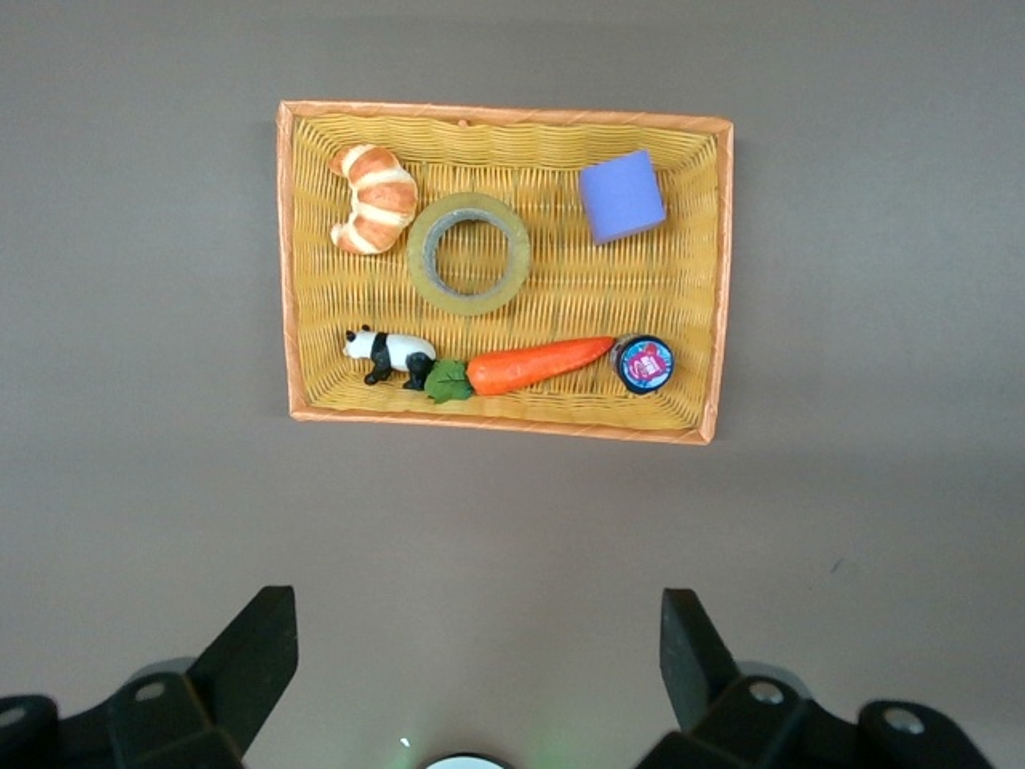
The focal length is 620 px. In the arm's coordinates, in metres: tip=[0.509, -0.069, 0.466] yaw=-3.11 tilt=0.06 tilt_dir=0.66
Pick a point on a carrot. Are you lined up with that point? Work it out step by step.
Carrot: pixel (510, 369)
Spot straight below the gripper: (530, 397)
Offset right in the picture ≈ -0.018 m
Offset up in the picture ≈ 0.029 m
Picture right, in the arm's axes = (cos(yaw), sin(yaw)) = (cos(-3.11), sin(-3.11)) = (-1.000, -0.032)
Picture up, in the arm's axes = (-sin(yaw), cos(yaw)) = (0.032, -1.000)
Move = offset right × picture right + offset up × picture up = -0.018 × (-1.000, -0.032) + 0.029 × (0.032, -1.000) = (0.019, -0.028) m
Target = tip + move = (0.509, -0.069) + (0.019, -0.028) = (0.528, -0.097) m
Length of the move = √(0.019² + (-0.028)²) = 0.034 m
Lined up (within 0.02 m)? 0.034 ≥ 0.02, so no
